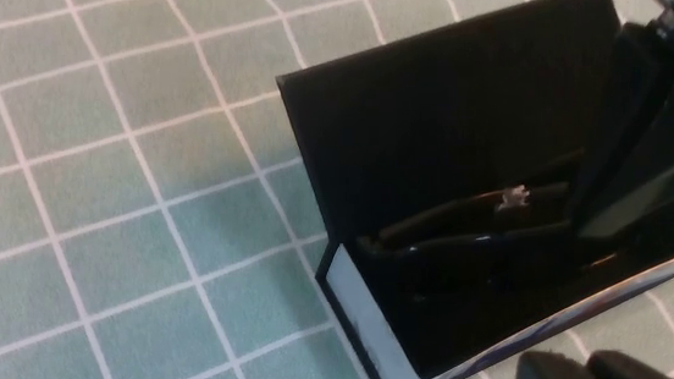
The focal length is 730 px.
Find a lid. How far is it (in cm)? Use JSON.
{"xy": [407, 126], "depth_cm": 29.5}
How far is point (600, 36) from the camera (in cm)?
32.3
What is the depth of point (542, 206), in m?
0.310
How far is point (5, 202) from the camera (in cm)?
31.9
